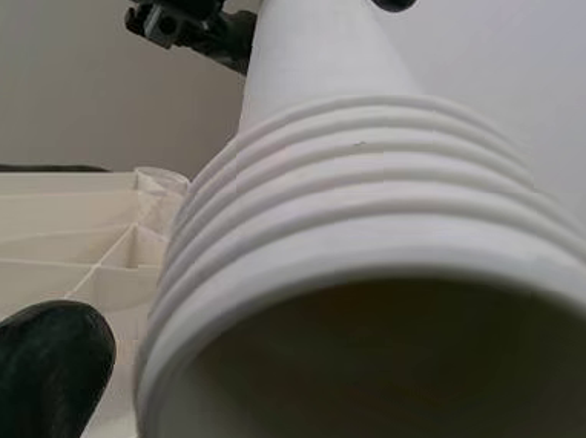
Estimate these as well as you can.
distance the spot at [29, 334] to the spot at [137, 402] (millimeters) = 25
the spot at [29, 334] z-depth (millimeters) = 75
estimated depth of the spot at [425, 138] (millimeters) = 67
